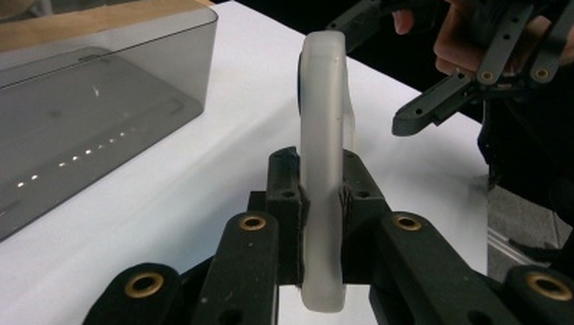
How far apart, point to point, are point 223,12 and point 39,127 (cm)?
Somewhere around 44.5 centimetres.

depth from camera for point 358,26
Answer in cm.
It's about 19.7 centimetres away.

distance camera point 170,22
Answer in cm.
I'd estimate 29.9 centimetres.

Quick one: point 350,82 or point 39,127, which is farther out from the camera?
Farther: point 350,82

